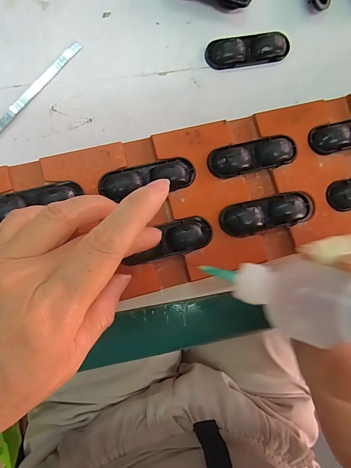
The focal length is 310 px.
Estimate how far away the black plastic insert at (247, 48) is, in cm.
21.7
